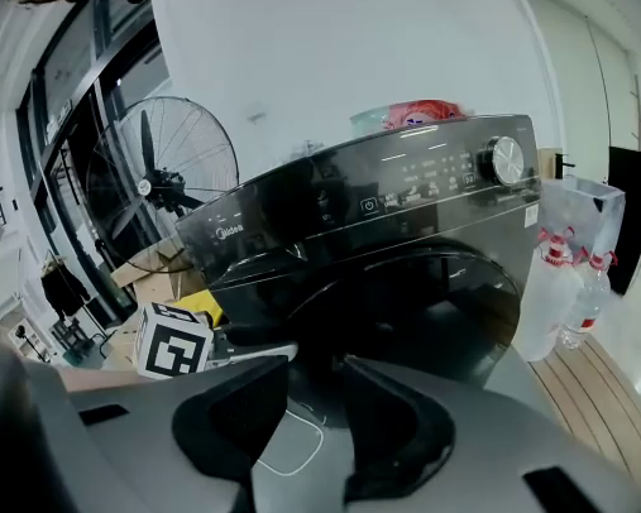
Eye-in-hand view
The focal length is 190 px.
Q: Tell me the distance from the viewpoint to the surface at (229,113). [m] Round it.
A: 0.76
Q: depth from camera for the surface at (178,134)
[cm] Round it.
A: 62
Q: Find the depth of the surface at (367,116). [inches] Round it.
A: 14
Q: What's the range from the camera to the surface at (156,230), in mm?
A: 1290
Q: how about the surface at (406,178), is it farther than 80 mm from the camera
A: yes
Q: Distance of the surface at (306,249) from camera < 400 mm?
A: yes
